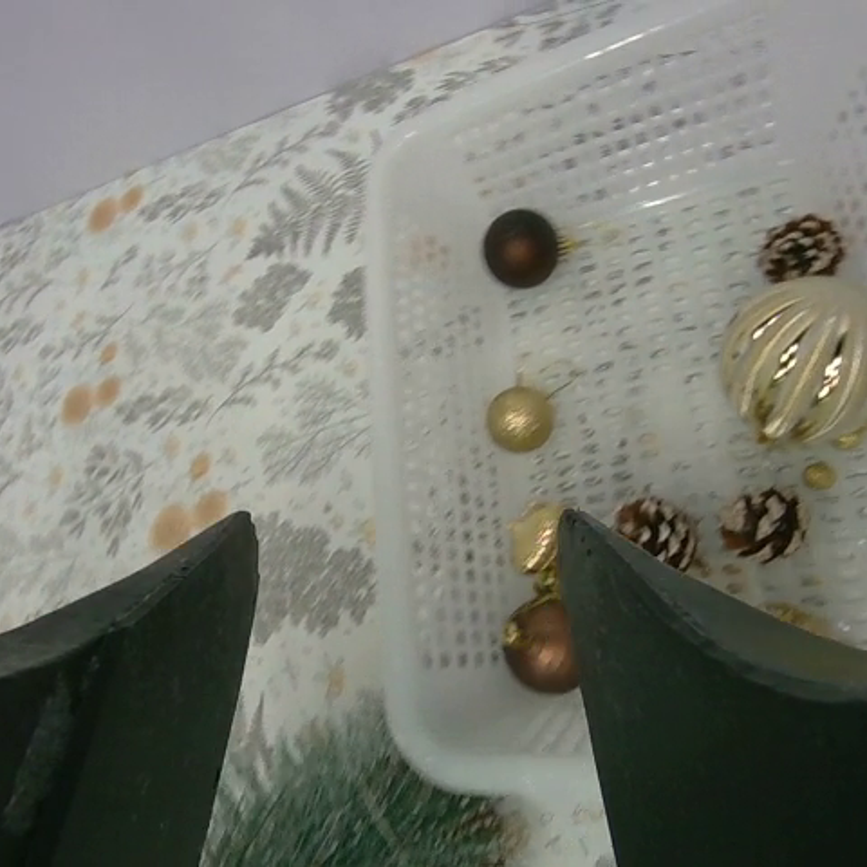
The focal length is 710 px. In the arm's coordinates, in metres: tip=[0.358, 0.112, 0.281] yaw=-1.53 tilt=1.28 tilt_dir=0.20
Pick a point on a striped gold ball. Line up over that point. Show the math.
Striped gold ball: at (811, 358)
Spot straight below the gripper: (650, 640)
Error right in the picture ≈ 0.095 m
Error up in the picture ≈ 0.104 m
Picture right, in the arm's axes = (cos(yaw), sin(yaw)) = (cos(-1.53), sin(-1.53)) = (0.041, -0.999)
Picture up, in the arm's axes = (-sin(yaw), cos(yaw)) = (0.999, 0.041)
Move = error right × picture right + error up × picture up = 0.095 × (0.041, -0.999) + 0.104 × (0.999, 0.041) = (0.108, -0.091) m
New position = tip + move = (0.358, 0.112) + (0.108, -0.091) = (0.466, 0.021) m
Distance to move = √(0.108² + (-0.091)²) = 0.141 m
Lined up to begin with (within 0.02 m)? 0.141 ≥ 0.02, so no
